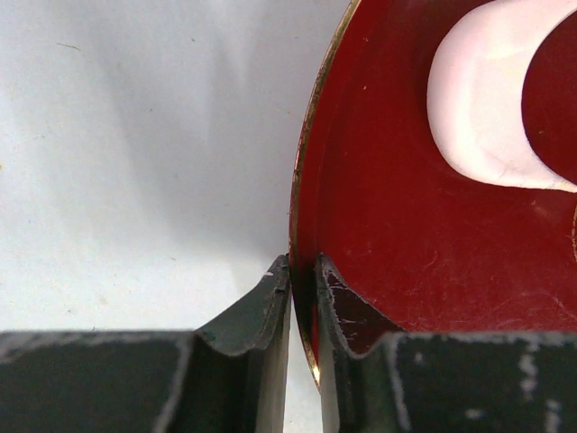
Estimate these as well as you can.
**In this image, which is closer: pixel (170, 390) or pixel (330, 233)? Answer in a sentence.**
Pixel (170, 390) is closer to the camera.

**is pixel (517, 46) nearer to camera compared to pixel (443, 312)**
yes

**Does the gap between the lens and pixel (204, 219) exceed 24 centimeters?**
no

